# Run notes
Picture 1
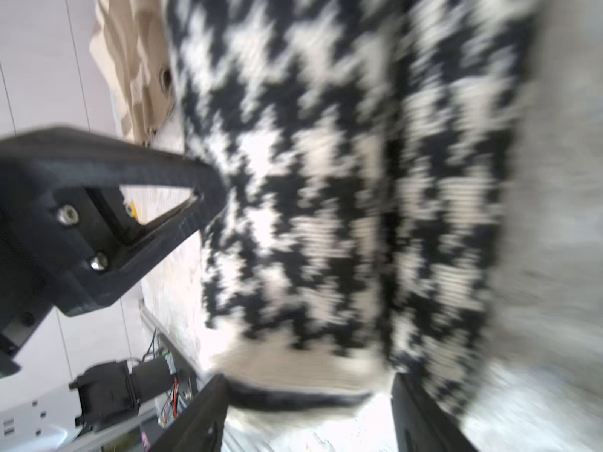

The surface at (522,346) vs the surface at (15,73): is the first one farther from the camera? no
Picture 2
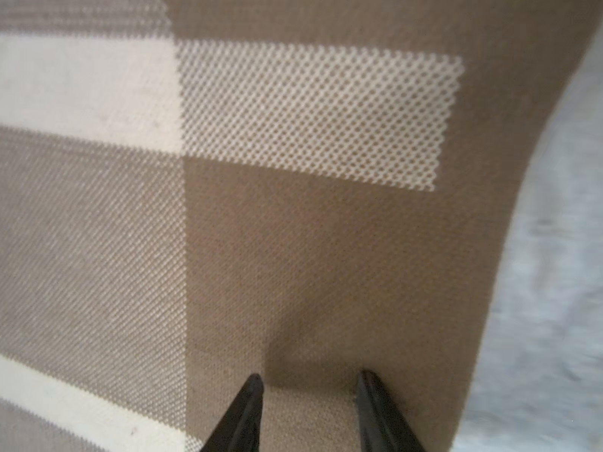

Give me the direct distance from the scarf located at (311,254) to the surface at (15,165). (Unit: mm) about 125 millimetres
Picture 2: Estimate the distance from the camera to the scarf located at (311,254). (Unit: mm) about 86 millimetres
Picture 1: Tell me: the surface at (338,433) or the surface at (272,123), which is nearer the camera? the surface at (272,123)
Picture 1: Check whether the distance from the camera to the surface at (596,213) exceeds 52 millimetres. yes
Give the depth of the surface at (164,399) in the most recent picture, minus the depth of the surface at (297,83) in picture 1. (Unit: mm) 21 millimetres
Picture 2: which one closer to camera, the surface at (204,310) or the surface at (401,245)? the surface at (401,245)
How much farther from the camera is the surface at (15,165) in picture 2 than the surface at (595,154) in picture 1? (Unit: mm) 34 millimetres
